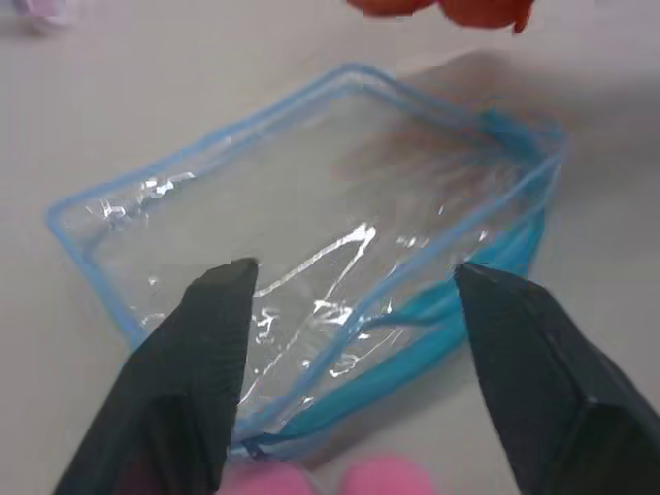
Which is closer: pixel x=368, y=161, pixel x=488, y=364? Looks like pixel x=488, y=364.
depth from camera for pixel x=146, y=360 Depth: 0.064 meters.
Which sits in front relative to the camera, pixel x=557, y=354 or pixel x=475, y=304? The closer one is pixel x=557, y=354.
